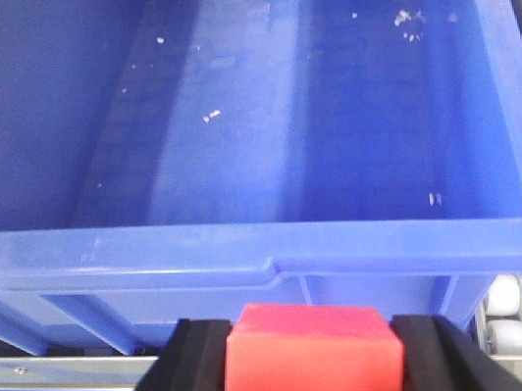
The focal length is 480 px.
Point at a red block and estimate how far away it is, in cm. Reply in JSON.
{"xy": [312, 387], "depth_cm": 9.4}
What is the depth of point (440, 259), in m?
0.187
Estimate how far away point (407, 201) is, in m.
0.401
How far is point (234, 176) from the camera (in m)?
0.434
